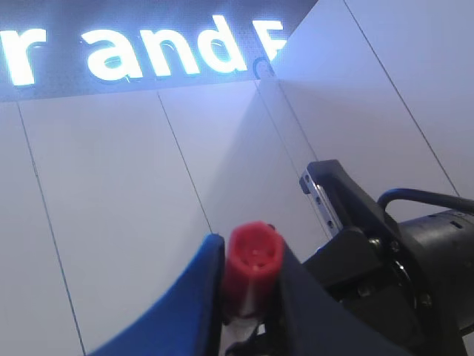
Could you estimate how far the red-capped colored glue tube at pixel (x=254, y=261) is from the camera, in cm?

7.9 centimetres

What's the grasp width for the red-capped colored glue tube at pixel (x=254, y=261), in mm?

12 millimetres

